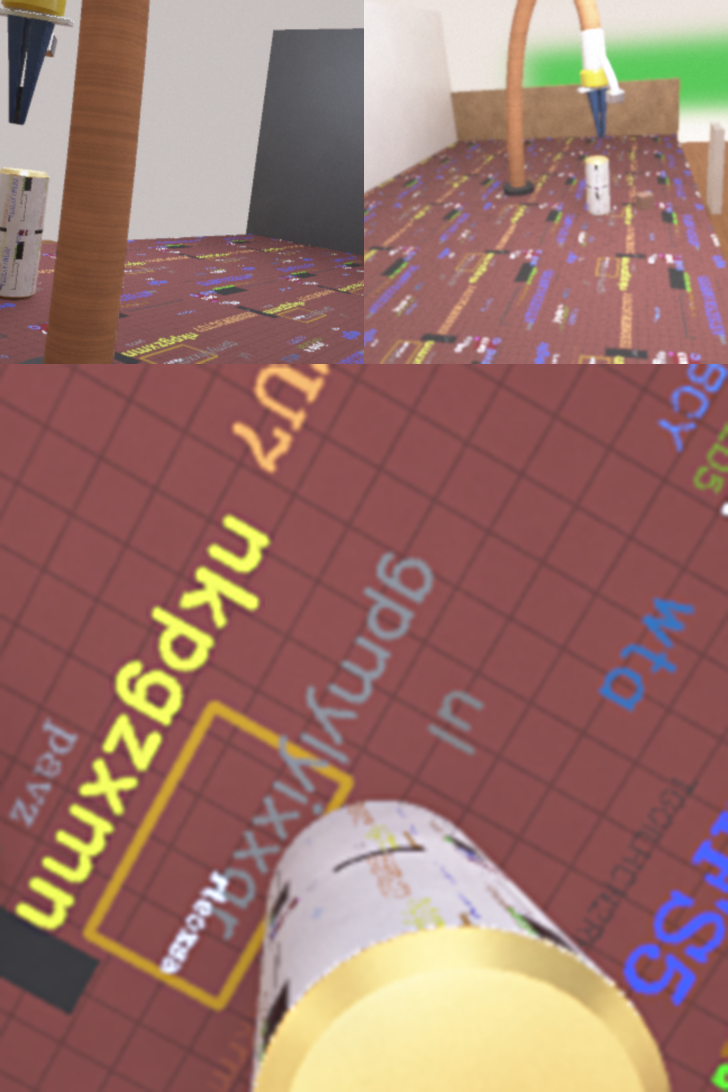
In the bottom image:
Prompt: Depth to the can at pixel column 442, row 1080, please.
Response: ~13.5cm.

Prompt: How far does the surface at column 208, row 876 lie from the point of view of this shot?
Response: ~26.6cm.

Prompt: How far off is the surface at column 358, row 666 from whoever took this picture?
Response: ~26.6cm.

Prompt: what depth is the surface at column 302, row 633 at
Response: ~26.4cm.

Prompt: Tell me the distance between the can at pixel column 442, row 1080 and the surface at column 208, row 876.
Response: ~13.9cm.

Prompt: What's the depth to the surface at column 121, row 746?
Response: ~26.3cm.

